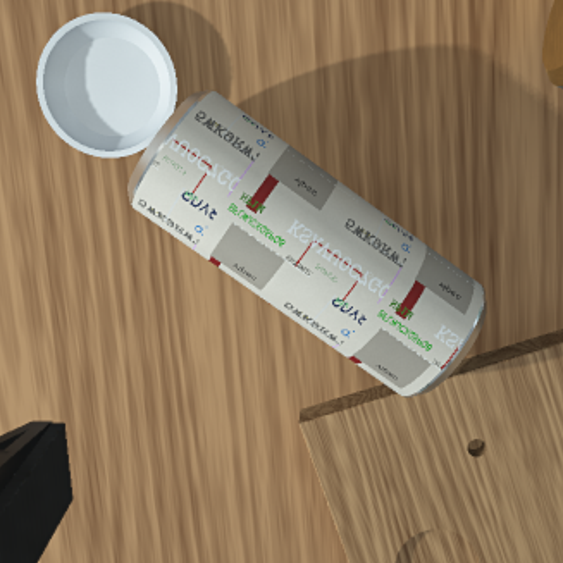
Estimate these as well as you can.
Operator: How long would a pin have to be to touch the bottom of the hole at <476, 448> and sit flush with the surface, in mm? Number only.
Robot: 7
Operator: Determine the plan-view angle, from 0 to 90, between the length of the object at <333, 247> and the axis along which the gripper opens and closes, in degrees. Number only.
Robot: 35
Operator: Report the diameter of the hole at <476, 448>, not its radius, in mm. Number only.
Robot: 8
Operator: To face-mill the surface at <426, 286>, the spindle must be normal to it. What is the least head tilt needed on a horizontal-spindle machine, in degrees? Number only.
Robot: 53
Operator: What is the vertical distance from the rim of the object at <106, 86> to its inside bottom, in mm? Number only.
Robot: 8
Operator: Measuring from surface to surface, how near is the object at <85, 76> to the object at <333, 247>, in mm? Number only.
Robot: 5
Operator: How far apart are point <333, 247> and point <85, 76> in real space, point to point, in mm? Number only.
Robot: 126
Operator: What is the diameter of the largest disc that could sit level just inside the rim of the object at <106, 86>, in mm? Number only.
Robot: 50
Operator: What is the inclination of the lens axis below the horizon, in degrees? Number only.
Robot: 77
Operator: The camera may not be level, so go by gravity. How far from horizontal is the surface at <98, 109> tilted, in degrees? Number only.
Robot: 0
